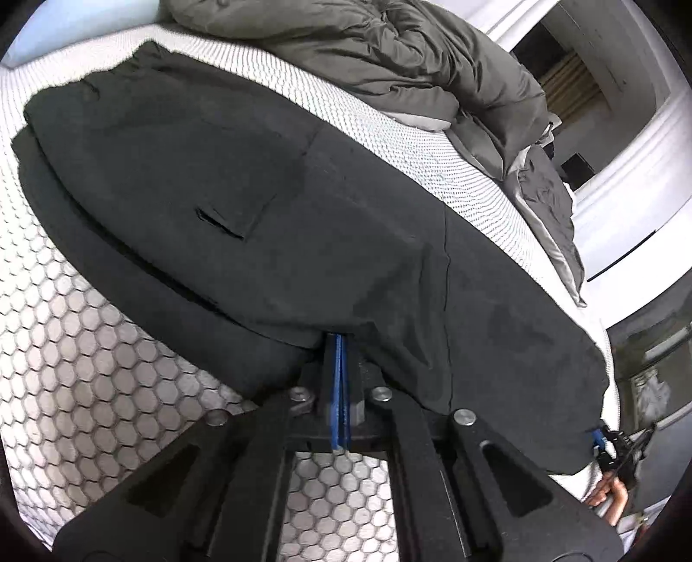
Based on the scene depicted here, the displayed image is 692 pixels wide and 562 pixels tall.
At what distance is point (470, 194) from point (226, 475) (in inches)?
20.20

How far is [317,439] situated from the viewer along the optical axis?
0.065 meters

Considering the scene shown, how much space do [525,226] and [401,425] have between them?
0.712m

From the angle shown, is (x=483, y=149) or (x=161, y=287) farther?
(x=483, y=149)

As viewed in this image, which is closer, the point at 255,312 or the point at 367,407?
the point at 367,407

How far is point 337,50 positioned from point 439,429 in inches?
21.06

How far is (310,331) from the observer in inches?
5.19

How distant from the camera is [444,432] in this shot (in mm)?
65

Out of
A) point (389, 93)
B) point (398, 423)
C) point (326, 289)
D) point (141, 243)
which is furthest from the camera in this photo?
point (389, 93)

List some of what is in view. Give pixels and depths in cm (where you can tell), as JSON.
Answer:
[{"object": "bed", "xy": [78, 355]}, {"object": "rumpled grey duvet", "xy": [389, 61], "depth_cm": 37.8}, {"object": "black pants", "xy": [303, 225], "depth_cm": 15.5}]

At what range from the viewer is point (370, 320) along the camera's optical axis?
0.147 meters

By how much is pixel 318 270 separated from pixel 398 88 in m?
0.475

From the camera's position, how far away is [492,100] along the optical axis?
53.3 cm

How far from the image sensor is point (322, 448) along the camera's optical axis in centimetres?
6.6

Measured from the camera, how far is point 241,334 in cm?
11.6

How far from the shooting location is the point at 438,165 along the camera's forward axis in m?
0.423

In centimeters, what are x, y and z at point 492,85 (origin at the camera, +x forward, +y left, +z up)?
(50.3, -41.8, 53.8)

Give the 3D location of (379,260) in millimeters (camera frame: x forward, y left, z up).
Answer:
(170, -24, 13)
